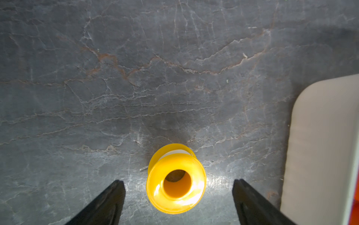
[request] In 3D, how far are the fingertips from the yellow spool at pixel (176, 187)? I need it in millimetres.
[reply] 43 mm
